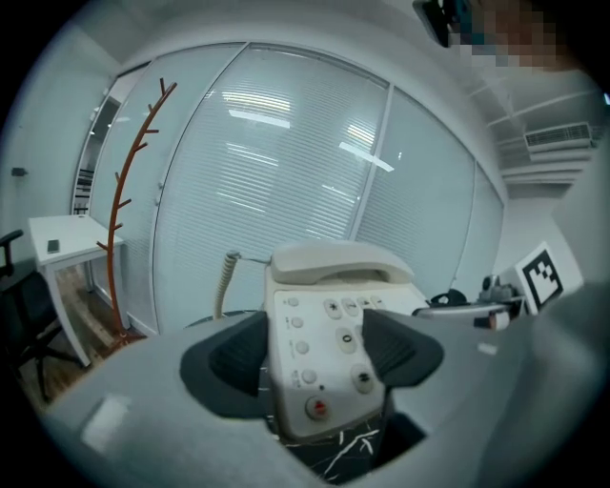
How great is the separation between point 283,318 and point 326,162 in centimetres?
77.1

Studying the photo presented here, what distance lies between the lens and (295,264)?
0.363 ft

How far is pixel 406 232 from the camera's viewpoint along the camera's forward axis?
2.622 ft

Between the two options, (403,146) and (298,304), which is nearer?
(298,304)

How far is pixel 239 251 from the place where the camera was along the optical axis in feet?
2.283

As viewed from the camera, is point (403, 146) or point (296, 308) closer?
point (296, 308)

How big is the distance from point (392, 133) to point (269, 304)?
109.1cm

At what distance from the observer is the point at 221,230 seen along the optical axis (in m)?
0.668

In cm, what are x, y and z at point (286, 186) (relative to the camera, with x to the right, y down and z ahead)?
(-10.8, -28.4, 68.3)

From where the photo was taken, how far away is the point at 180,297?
0.676 m

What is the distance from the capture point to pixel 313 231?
2.415ft

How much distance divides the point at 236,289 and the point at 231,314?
0.493 feet

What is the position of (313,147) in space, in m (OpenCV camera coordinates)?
(0.025, -0.501, 0.667)

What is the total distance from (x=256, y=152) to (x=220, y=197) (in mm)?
292

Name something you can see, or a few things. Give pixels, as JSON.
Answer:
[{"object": "telephone", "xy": [324, 325]}, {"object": "coiled cord", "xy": [226, 277]}, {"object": "coat stand", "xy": [119, 192]}]

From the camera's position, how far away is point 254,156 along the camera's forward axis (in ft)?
2.089

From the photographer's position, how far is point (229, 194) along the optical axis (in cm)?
64.9
